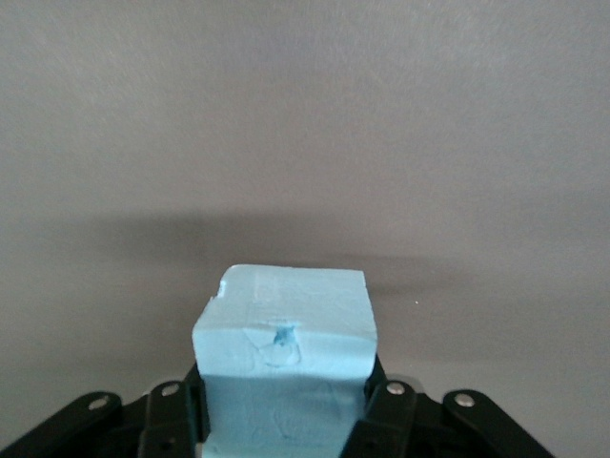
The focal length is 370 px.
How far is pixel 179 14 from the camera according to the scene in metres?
0.204

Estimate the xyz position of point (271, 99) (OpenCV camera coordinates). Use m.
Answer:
(-0.021, -0.076, 0.214)

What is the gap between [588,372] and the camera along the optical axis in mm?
249

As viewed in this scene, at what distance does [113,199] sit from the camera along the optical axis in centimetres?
23.1

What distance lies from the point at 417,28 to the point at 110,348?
284mm

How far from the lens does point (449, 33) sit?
20.2 centimetres

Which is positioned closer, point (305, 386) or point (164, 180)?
point (305, 386)

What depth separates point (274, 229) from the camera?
232 mm

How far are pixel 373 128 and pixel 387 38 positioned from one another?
0.160ft

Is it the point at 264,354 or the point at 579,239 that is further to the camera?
the point at 579,239

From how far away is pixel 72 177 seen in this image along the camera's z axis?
0.228 metres

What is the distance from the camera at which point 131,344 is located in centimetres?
25.5

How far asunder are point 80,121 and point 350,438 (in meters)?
0.229

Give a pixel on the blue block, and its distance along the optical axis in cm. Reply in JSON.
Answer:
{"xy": [284, 367], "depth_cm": 12.0}

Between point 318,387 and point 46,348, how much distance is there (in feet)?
0.773

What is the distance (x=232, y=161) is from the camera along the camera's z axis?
0.223 meters

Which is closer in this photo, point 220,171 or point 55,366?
point 220,171

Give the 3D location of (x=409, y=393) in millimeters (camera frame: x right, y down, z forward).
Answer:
(31, 49, 111)
